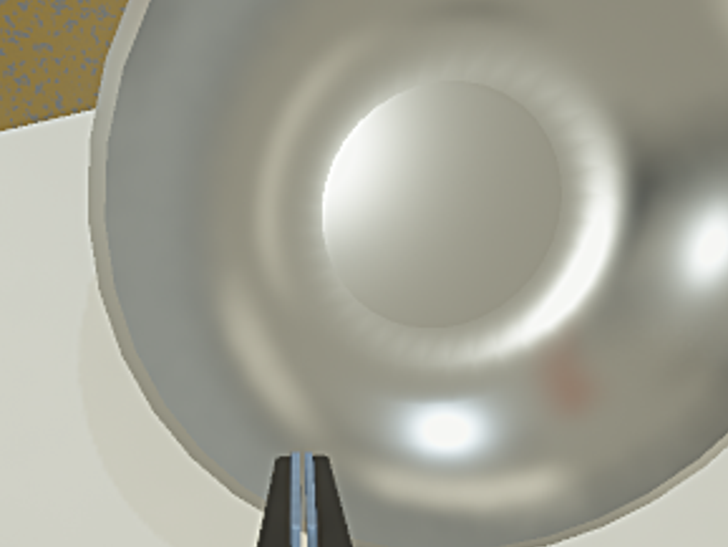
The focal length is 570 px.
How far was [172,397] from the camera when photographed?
11.4 cm

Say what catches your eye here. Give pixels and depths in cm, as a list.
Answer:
- bowl (489,175): 15.1 cm

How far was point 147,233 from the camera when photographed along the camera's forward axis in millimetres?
115

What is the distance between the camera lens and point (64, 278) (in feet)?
0.466

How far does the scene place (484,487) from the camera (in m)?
0.146

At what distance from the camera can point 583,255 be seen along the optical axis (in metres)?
0.160

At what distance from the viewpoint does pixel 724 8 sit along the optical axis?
13.1cm

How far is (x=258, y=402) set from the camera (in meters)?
0.135

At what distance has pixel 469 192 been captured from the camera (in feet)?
0.495
